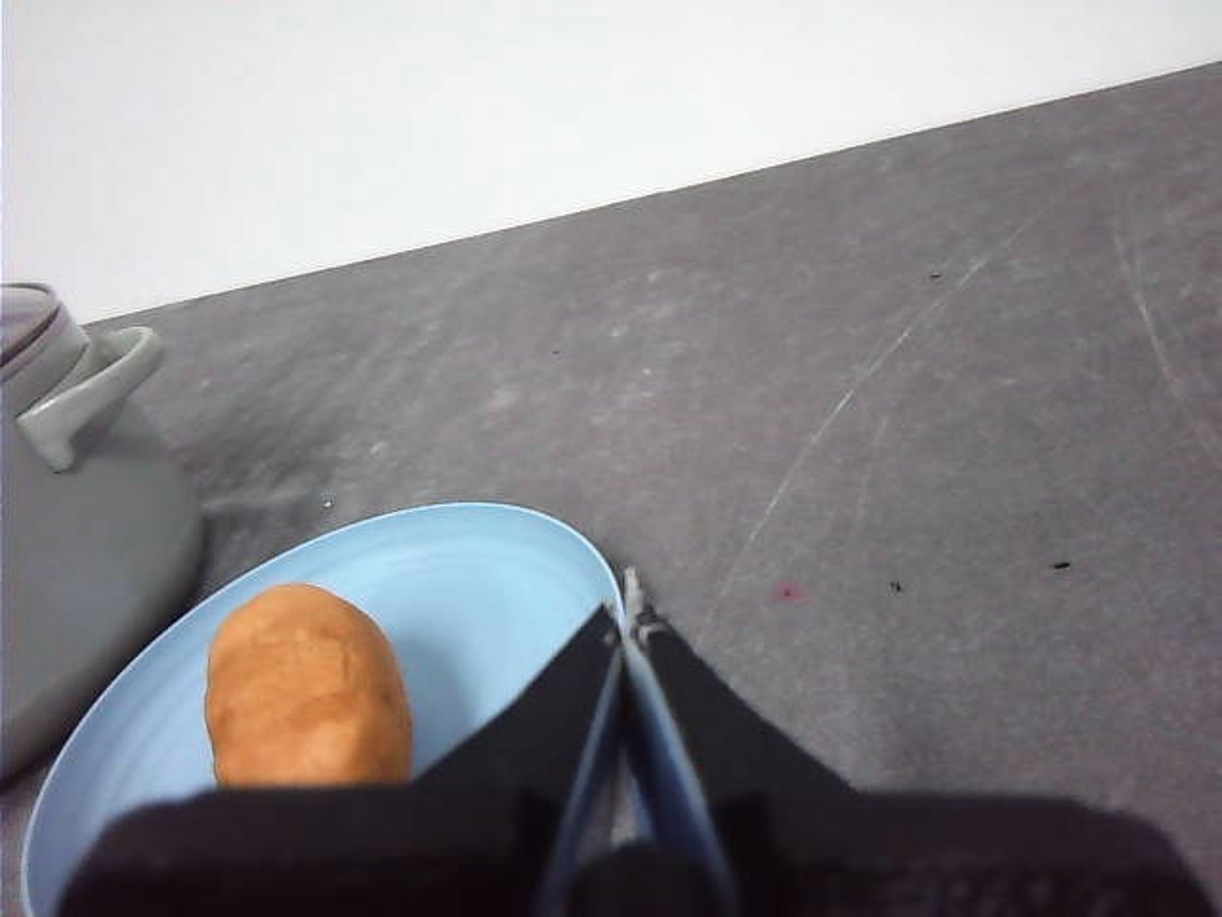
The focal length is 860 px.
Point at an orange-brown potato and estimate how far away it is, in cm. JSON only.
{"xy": [308, 698], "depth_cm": 24.4}
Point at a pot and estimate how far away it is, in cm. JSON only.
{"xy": [100, 514], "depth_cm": 33.0}
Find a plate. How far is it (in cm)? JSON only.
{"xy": [478, 591], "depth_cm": 34.2}
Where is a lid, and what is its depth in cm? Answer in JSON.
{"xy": [27, 306], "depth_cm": 37.4}
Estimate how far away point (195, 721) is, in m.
0.316
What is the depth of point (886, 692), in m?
0.262
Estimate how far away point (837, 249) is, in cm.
55.3
